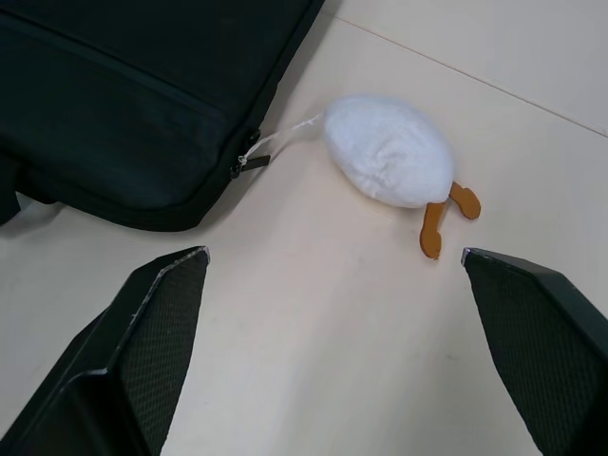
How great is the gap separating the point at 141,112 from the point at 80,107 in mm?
36

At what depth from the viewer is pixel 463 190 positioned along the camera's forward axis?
243 millimetres

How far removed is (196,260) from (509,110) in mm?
278

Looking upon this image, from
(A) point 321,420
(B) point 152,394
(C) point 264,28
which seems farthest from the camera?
(C) point 264,28

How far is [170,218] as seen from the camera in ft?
0.682

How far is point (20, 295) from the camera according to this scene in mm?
214

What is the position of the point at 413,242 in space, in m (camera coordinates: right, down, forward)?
(0.067, 0.010, 0.228)

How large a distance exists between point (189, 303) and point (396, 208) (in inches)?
6.92

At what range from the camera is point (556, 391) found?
0.067 meters

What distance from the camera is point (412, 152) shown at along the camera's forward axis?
0.243 meters

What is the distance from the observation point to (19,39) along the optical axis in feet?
0.783

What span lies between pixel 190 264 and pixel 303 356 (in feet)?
0.418

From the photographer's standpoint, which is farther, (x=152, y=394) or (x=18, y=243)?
(x=18, y=243)

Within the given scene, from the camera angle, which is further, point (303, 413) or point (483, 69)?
point (483, 69)

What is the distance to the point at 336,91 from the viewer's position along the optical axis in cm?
28.3

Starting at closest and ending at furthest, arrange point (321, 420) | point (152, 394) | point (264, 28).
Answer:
point (152, 394)
point (321, 420)
point (264, 28)

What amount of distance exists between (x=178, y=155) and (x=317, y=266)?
0.103 m

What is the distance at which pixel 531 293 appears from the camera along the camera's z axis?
2.93 inches

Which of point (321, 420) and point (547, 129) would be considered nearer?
point (321, 420)

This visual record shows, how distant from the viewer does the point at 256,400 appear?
0.188 m

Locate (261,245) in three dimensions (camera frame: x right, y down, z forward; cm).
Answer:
(-2.6, 1.1, 22.8)

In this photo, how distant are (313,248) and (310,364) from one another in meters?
0.067

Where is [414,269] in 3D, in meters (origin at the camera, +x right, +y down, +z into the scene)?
(0.065, 0.025, 0.221)
